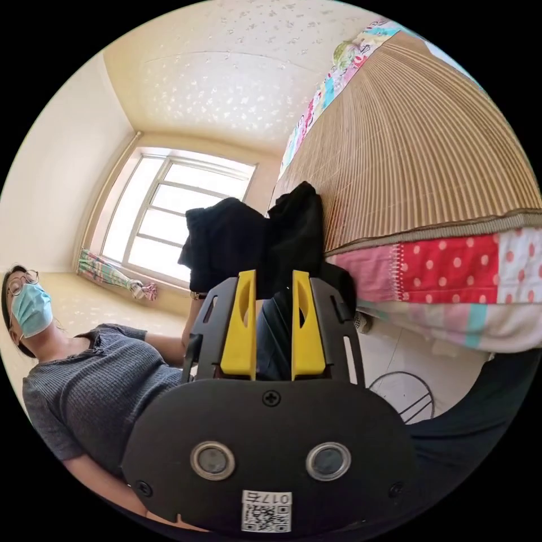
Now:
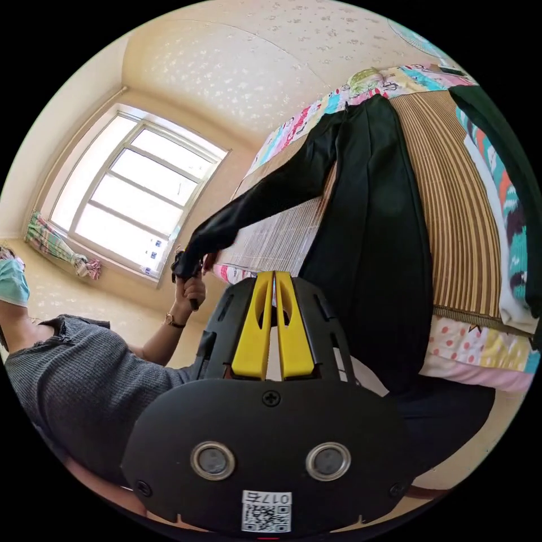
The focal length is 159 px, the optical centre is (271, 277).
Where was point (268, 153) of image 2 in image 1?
[291, 154]
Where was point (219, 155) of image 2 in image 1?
[248, 171]
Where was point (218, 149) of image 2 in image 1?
[246, 166]
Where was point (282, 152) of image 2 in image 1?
[300, 147]
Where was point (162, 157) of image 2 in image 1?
[196, 185]
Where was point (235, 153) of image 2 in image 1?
[262, 166]
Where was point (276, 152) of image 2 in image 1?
[296, 150]
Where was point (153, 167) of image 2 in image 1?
[190, 196]
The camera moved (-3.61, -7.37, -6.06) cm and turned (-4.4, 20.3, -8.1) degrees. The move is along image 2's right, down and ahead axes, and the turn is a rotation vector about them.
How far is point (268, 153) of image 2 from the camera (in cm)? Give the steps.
In image 1: (291, 154)
Lens distortion: too large to triangulate
Estimated depth: about 104.5 cm
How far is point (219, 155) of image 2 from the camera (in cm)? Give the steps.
In image 1: (248, 171)
Lens distortion: too large to triangulate
Estimated depth: about 159.3 cm
